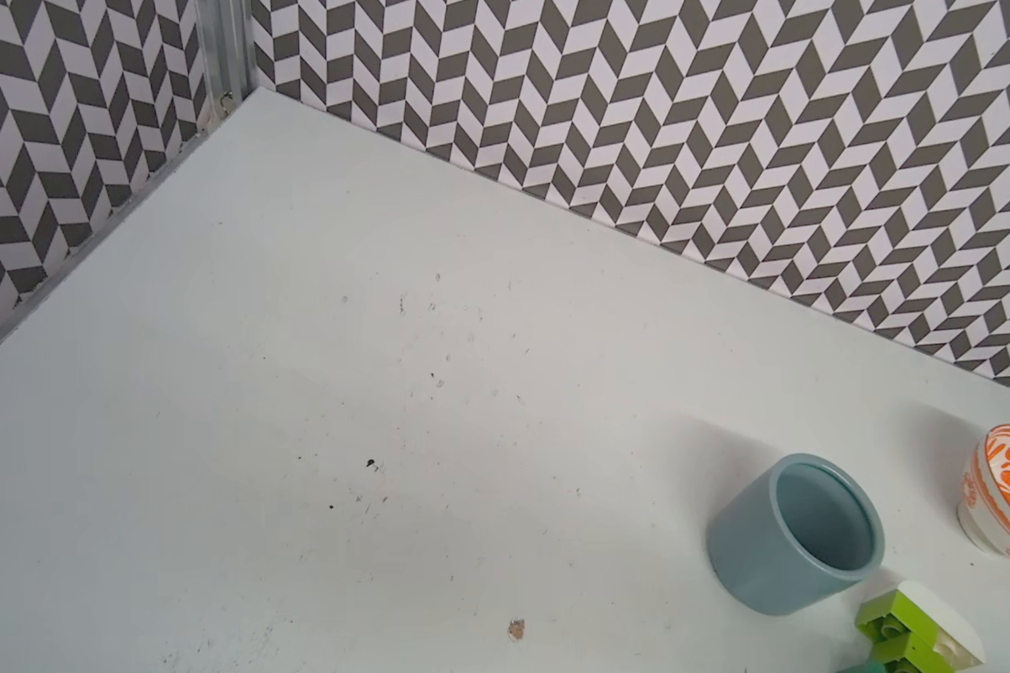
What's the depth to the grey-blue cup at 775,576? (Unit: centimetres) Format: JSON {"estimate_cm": 33.1}
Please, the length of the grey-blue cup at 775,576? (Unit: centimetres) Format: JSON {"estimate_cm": 10.0}
